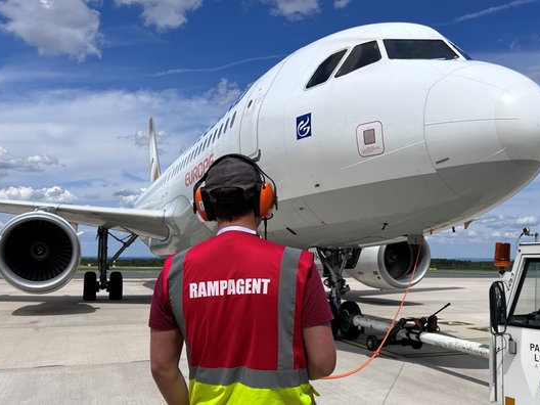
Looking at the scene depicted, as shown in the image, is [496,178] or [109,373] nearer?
[496,178]

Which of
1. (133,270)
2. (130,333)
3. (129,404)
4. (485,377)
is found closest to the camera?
(129,404)

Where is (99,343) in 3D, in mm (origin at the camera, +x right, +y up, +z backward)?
(-2436, -2017, -7919)

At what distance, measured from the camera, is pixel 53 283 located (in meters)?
10.6

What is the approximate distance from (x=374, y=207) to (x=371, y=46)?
1.89m

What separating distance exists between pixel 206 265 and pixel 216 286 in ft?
0.24

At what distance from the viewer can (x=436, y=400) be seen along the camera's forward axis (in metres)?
4.76

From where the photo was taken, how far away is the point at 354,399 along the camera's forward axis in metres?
4.78

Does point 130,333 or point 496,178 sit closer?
point 496,178

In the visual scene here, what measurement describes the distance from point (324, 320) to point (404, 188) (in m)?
3.95

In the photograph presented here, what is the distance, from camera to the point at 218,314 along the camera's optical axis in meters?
1.59

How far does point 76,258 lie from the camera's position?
10.8 metres

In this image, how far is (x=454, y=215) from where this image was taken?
18.2ft

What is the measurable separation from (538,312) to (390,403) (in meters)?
1.57

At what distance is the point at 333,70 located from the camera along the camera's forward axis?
6.39 meters

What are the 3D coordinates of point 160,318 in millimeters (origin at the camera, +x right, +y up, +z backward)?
(-342, -363, -1714)

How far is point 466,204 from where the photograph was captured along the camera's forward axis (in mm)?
5279

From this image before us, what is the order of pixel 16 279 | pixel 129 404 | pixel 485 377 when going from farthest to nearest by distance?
1. pixel 16 279
2. pixel 485 377
3. pixel 129 404

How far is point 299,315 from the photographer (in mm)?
1602

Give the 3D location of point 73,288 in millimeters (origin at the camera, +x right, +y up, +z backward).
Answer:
(-7294, -3210, -20557)

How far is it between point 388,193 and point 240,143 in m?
2.89

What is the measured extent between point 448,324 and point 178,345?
30.8 feet

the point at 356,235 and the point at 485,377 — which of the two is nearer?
the point at 485,377
